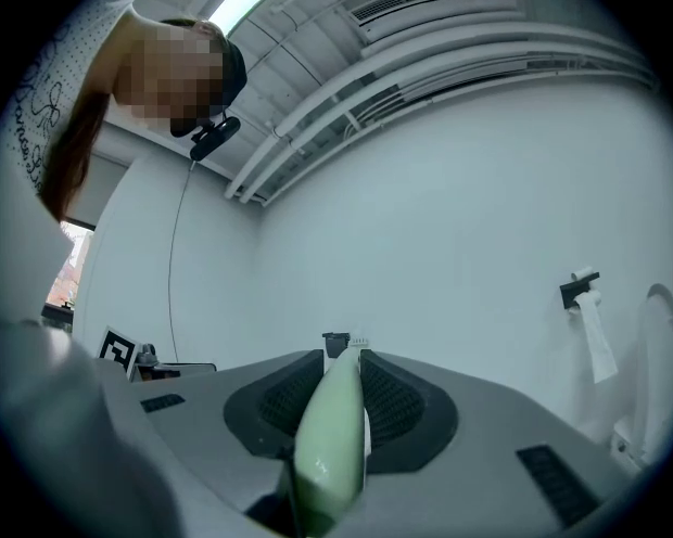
Question: Quick one: pixel (x=204, y=283) or pixel (x=391, y=178), which is farther out from the camera?
Answer: pixel (x=204, y=283)

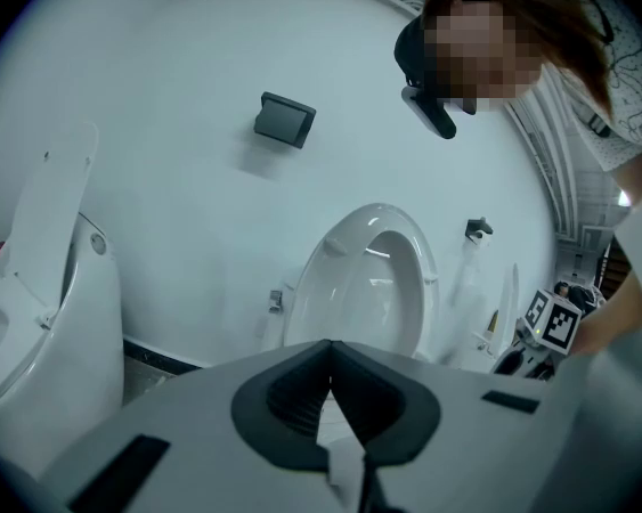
Question: Quick one: pixel (x=340, y=129) or pixel (x=396, y=365), which is farther out from the camera?
Answer: pixel (x=340, y=129)

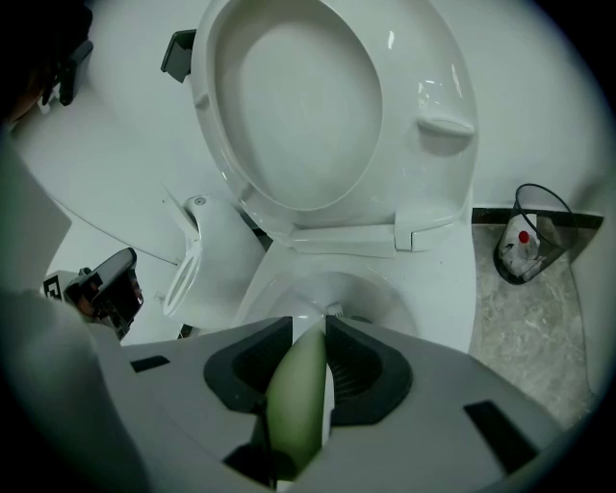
Question: Quick one: pixel (x=319, y=242) or pixel (x=430, y=276), which is farther out from the camera?
Answer: pixel (x=319, y=242)

